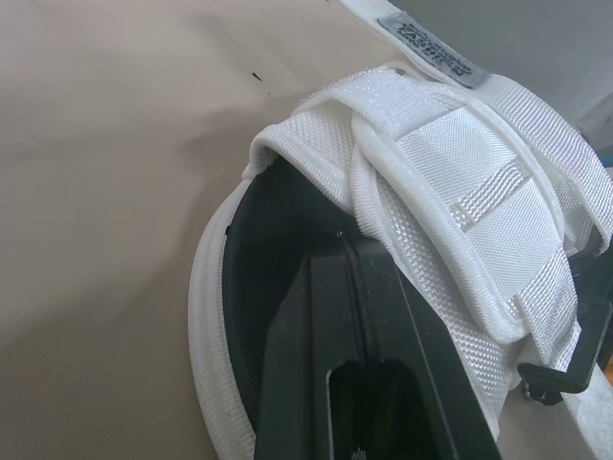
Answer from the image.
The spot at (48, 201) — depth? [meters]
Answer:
About 0.097 meters
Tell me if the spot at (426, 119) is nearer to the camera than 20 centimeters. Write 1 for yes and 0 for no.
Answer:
1
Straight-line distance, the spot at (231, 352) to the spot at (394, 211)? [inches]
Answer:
About 2.0 inches
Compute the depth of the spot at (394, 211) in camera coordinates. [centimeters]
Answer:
About 9.1 centimeters
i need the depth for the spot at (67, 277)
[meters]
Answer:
About 0.088 meters
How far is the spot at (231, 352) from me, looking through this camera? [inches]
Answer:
About 3.3 inches
